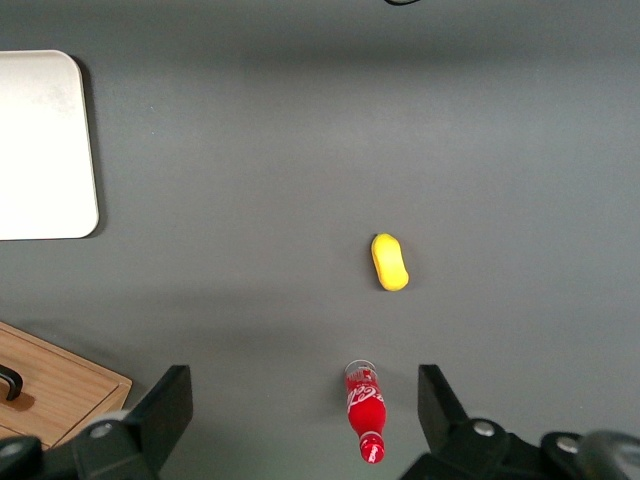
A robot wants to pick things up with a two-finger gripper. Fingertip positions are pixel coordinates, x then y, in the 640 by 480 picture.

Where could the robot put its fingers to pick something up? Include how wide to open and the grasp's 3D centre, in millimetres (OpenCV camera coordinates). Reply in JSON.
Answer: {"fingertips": [[367, 265], [405, 255]], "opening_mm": 59, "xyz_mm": [92, 30, 577]}

